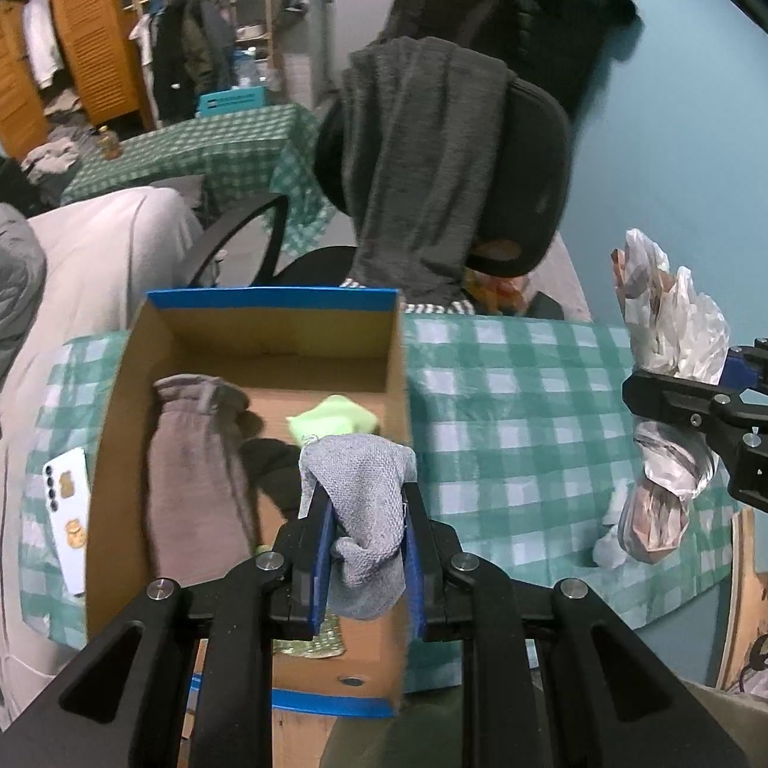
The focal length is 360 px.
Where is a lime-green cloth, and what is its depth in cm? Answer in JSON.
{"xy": [334, 417], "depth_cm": 32.0}
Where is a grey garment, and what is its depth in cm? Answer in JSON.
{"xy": [425, 178], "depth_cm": 52.6}
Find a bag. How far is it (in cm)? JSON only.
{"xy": [667, 367], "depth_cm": 10.7}
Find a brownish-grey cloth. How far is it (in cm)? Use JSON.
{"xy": [195, 467], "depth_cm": 28.3}
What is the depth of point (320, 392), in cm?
35.8
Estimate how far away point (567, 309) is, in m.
0.772
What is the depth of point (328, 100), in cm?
195.6
